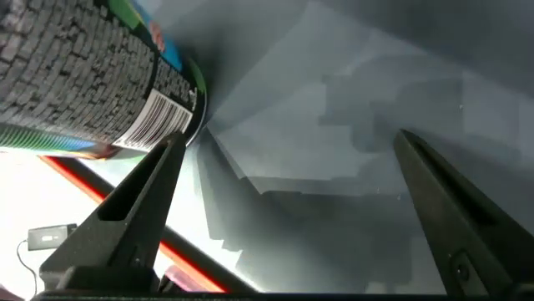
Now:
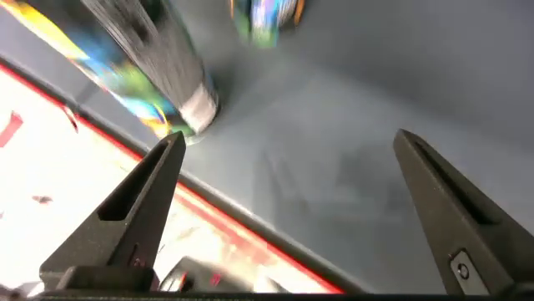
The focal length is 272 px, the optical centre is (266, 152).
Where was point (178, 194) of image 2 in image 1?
hidden
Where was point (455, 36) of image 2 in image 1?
out of view
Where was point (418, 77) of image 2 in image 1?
out of view
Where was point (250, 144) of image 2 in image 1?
[240, 153]
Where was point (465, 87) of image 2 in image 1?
out of view
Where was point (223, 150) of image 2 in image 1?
[194, 162]
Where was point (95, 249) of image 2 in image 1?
on the gripper
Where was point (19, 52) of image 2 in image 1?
out of view
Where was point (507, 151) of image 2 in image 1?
out of view
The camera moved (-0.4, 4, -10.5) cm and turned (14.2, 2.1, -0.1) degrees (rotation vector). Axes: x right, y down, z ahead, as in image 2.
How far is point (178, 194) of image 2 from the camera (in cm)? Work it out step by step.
Same point in image 1: hidden, so can't triangulate
Depth by eye: about 23.4 cm
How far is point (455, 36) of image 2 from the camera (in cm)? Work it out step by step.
Same point in image 1: out of view, so can't triangulate
Depth by eye: about 24.9 cm
